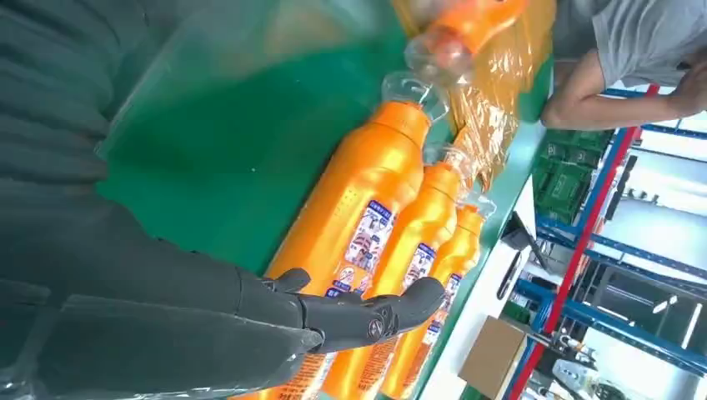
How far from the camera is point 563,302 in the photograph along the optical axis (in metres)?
2.136

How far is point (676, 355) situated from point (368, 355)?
2.318 m

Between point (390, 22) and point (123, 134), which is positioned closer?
point (123, 134)

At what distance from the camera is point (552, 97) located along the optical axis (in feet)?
2.396

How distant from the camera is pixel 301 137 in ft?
0.910

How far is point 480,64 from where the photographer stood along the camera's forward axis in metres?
0.459

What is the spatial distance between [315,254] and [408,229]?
0.139 metres

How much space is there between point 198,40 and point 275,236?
0.155 meters

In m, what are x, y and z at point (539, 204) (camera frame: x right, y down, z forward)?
(1.276, 0.013, 2.472)

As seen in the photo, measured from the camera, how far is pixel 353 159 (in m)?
0.273

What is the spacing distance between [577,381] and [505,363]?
2910mm

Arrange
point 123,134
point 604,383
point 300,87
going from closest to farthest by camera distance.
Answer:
1. point 123,134
2. point 300,87
3. point 604,383

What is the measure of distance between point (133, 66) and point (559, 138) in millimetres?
2931

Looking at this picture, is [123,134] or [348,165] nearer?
[123,134]

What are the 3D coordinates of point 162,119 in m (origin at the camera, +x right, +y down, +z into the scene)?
(-0.103, -0.045, 0.192)

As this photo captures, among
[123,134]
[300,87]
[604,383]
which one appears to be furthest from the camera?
[604,383]

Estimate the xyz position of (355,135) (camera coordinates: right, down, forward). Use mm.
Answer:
(1, -53, 281)

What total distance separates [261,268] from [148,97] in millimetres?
158

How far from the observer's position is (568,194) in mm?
2393

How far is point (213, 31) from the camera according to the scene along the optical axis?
196 millimetres

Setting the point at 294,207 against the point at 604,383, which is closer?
the point at 294,207

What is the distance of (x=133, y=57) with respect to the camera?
17.1 centimetres

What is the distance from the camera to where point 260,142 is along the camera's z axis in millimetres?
249
